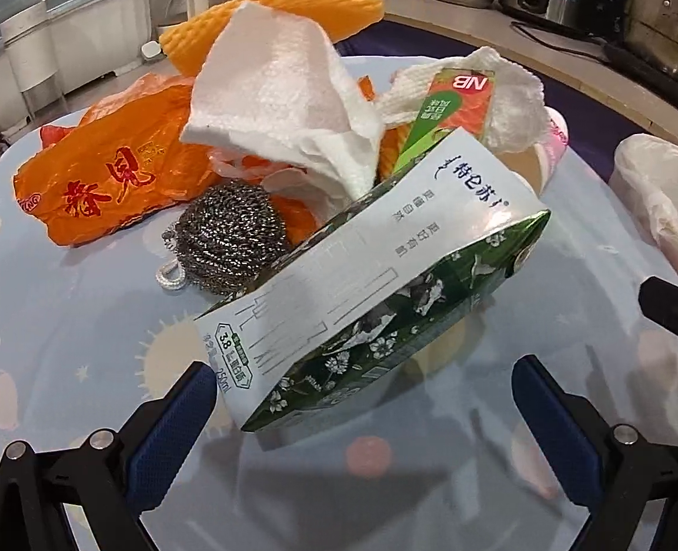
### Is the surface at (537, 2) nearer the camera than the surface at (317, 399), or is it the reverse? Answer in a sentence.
Between the surface at (537, 2) and the surface at (317, 399), the one that comes first in depth is the surface at (317, 399).

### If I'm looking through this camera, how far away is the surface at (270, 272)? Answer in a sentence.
The z-distance from the camera to the surface at (270, 272) is 0.122 m.

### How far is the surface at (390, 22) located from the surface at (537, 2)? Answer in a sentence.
The surface at (390, 22) and the surface at (537, 2) sit about 0.345 m from each other.

